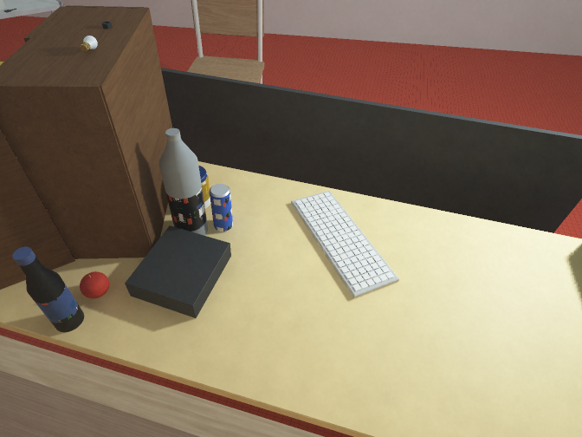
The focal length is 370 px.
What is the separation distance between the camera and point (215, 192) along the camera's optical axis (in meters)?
0.938

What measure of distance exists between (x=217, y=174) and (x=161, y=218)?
0.855ft

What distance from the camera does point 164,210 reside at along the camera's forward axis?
3.462ft

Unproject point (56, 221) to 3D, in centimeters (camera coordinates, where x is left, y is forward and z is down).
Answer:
(53.3, 83.6, 0.7)

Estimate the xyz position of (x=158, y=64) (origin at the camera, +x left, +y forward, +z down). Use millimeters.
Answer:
(361, 1003, -416)

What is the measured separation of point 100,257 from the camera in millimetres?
936

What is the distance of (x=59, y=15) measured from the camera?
0.861 metres

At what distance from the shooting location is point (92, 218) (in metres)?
0.837

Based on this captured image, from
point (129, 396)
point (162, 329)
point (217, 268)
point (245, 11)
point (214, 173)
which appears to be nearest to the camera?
point (129, 396)

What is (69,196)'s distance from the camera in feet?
2.585

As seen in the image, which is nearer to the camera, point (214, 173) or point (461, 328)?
point (461, 328)

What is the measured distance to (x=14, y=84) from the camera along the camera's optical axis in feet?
2.024

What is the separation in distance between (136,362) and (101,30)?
2.340 feet

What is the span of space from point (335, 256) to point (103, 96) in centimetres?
63.0

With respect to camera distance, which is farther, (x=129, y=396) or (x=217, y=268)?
(x=217, y=268)

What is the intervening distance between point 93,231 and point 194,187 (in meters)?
0.260

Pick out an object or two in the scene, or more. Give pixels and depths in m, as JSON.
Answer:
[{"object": "bottle", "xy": [49, 292], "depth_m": 0.703}, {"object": "box", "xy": [179, 270], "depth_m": 0.860}, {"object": "can", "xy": [221, 207], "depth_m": 0.956}, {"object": "keyboard", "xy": [344, 244], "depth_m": 0.993}]

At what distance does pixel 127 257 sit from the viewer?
941mm
